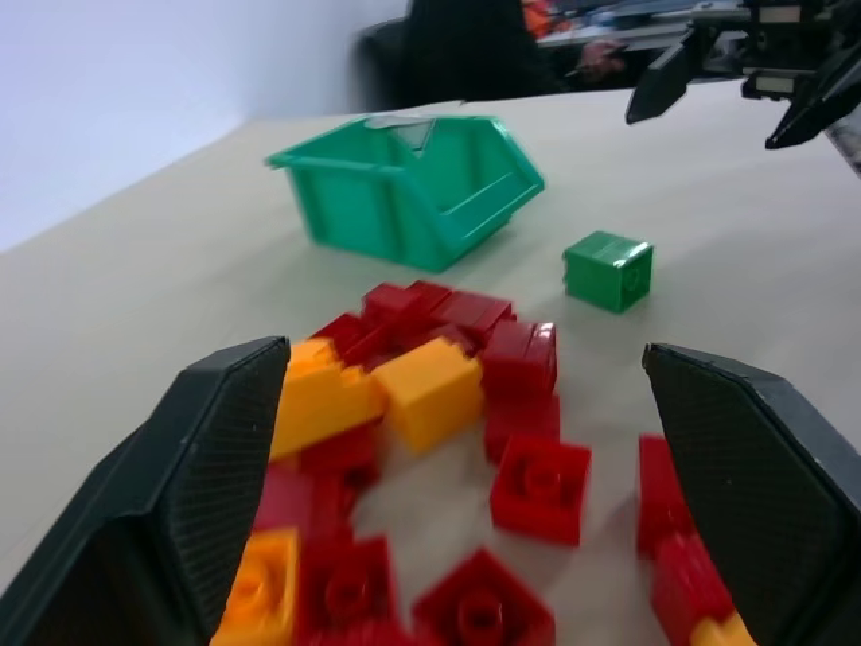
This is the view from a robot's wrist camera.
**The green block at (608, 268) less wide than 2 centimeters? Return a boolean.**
false

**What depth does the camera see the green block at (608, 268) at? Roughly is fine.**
27 centimeters

